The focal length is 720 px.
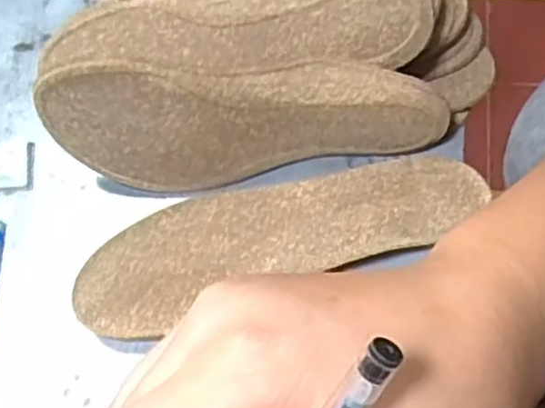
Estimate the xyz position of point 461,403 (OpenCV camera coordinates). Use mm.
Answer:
(52, 55, 190)

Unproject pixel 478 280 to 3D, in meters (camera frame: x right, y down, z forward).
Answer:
(0.064, 0.024, 0.219)

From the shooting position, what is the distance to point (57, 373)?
1.317 ft

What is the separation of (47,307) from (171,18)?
0.185m

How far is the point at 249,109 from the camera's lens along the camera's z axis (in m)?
0.426

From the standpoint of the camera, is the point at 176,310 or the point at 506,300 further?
the point at 176,310

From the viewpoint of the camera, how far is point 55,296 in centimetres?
43.2

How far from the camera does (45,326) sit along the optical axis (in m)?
0.420

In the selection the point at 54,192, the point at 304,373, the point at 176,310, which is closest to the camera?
the point at 304,373

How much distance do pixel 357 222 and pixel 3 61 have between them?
311 millimetres

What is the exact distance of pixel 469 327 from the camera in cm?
20.3

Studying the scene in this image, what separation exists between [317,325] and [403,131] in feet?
0.860

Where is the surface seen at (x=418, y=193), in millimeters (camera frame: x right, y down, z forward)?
(88, -7, 427)

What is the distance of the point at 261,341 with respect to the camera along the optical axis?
180mm

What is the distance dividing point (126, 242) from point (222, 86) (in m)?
0.108

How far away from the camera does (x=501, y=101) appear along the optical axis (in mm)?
1061

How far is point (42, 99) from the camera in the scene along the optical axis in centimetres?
43.9

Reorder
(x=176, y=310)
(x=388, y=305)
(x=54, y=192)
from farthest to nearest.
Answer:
(x=54, y=192) > (x=176, y=310) > (x=388, y=305)

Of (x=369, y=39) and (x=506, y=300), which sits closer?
(x=506, y=300)

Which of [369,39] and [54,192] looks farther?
[54,192]

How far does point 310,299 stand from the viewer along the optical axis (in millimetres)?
198

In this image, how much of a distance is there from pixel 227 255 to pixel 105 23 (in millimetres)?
162

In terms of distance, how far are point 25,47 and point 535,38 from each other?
2.833ft
